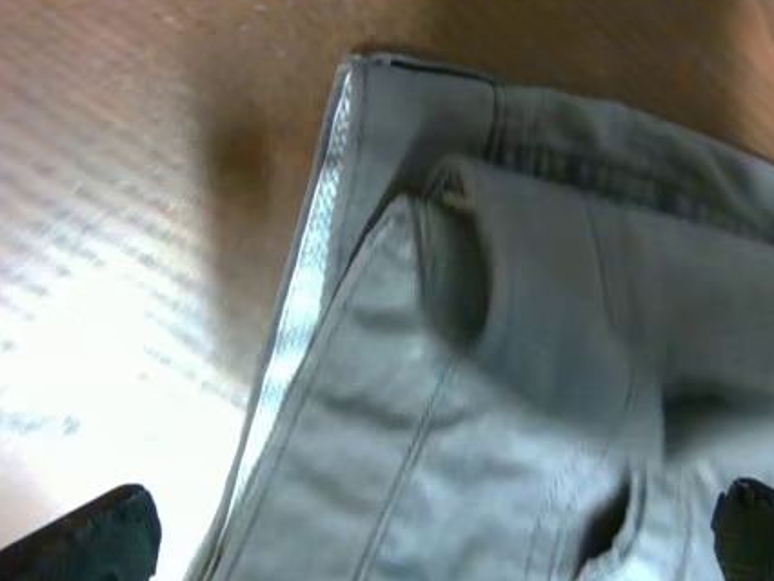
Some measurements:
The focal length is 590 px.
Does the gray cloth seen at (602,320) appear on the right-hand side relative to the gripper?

yes

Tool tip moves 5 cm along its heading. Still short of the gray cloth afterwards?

yes

